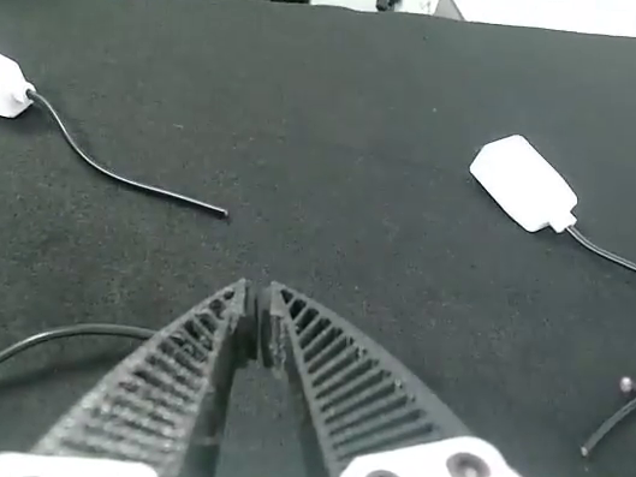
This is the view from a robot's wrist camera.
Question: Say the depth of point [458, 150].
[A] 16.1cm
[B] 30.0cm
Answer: [B]

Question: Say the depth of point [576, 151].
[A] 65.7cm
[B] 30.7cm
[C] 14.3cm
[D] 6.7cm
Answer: [B]

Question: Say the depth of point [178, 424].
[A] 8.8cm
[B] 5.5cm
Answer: [A]

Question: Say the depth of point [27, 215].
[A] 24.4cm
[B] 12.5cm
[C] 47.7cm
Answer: [A]

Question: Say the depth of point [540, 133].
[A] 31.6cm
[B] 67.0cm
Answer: [A]

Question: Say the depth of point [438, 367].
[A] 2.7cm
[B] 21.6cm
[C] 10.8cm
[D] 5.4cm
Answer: [B]

